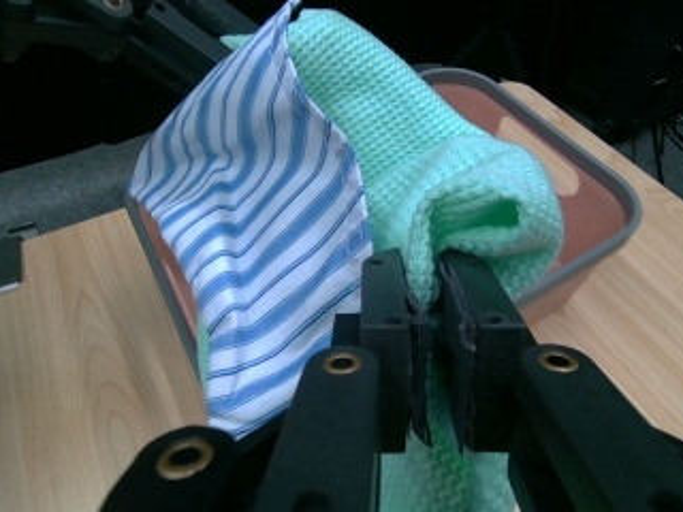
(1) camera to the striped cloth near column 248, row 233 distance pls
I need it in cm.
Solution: Approx. 13.9 centimeters
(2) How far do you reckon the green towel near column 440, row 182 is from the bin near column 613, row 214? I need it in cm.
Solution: Approx. 24.2 centimeters
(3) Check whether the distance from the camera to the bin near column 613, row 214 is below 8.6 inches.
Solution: No
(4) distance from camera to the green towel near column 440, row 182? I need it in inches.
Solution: Approx. 3.8 inches
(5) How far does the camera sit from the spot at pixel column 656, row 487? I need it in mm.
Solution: Approx. 44 millimeters
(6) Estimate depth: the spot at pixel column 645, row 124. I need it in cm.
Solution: Approx. 144.9 centimeters
